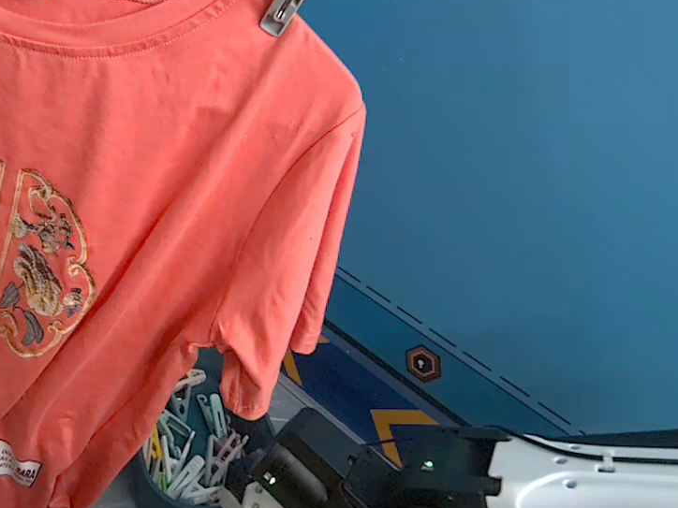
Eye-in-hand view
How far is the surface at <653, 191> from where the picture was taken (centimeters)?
71.2 centimeters

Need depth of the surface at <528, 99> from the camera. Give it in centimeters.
73.5 centimeters

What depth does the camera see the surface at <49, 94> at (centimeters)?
32.7 centimeters

